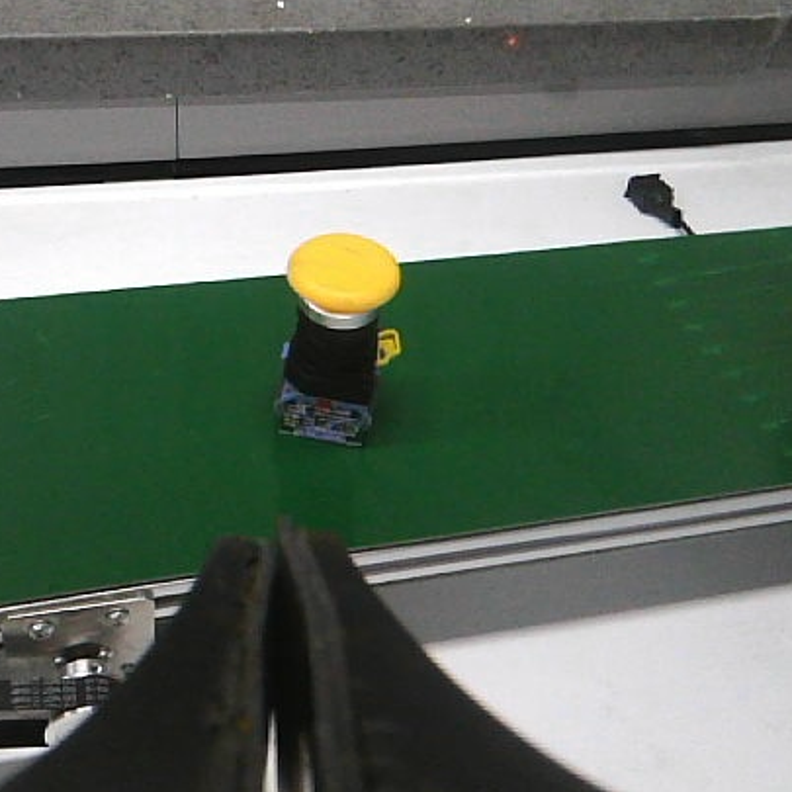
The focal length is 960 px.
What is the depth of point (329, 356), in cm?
33.5
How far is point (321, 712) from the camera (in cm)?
7.7
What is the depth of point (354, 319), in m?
0.323
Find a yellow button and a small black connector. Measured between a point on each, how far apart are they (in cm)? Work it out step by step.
Yellow button: pixel (343, 274), depth ≈ 31.9 cm
Small black connector: pixel (648, 192), depth ≈ 61.0 cm
Gap in the image plane ≈ 22.9 cm
Depth gap = 61.0 - 31.9 = 29.1 cm
Total distance = sqrt(gap in the image plane^2 + depth gap^2) = sqrt(22.9^2 + 29.1^2) = 37.0 cm
